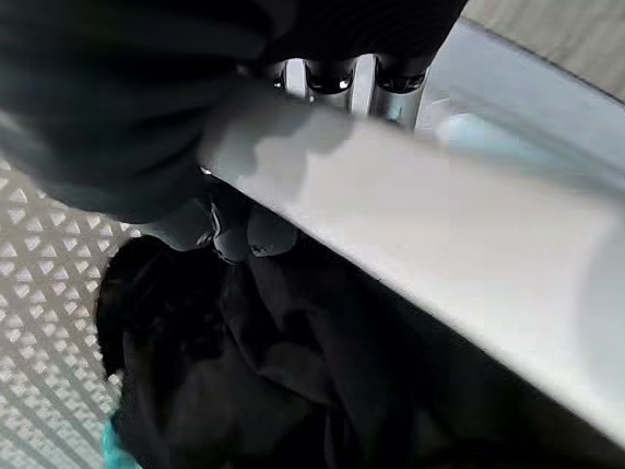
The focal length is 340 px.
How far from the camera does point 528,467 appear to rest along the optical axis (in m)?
0.10

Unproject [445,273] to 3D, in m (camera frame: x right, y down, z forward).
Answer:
(0.023, 0.007, 0.062)

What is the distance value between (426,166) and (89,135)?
0.06 meters

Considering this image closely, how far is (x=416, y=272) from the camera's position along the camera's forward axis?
6.4 cm

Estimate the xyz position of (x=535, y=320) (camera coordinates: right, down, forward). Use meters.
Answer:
(0.036, 0.014, 0.058)

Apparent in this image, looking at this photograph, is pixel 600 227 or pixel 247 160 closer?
pixel 600 227

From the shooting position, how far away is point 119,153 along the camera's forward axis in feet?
0.22

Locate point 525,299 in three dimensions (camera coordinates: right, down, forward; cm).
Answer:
(3.5, 1.1, 5.8)

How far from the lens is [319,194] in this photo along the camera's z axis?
69 millimetres

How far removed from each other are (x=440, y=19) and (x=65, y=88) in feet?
0.25

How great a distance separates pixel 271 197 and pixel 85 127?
0.122 ft

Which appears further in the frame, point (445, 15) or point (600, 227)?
point (445, 15)

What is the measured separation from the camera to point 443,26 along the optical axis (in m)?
0.08

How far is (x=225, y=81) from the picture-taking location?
0.07m

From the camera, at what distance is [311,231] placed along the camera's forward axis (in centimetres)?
7.4

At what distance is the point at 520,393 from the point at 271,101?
0.11 meters

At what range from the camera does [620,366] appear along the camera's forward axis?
0.178ft

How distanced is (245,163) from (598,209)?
0.07 m

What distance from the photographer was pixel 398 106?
10.1 cm

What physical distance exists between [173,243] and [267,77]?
0.05 m
